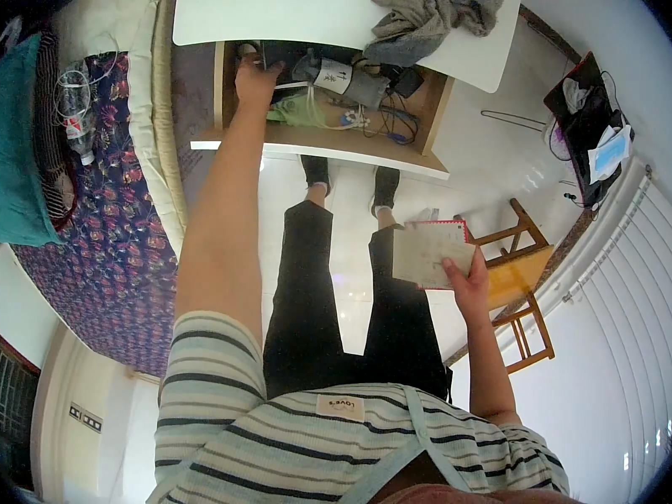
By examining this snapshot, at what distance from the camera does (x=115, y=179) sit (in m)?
0.373

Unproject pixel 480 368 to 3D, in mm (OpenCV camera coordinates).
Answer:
(233, 189, 336)

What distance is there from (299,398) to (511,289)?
122.6cm

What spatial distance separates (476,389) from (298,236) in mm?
519

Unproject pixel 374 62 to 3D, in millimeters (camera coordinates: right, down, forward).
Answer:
(71, -342, 368)

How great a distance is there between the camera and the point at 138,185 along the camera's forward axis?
0.395m

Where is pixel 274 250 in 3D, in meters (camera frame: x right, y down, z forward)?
(-0.202, -0.005, 0.834)

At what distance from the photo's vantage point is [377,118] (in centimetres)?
44.0

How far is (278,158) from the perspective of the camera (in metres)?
0.834

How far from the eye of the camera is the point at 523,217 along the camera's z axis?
0.894 metres

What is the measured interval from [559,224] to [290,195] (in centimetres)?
144.9

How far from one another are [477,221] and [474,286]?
2.859 feet

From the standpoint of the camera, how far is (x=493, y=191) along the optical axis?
1.288m

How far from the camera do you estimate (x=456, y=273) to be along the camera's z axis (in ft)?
1.148

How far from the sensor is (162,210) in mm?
454

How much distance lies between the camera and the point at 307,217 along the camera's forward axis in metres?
0.677
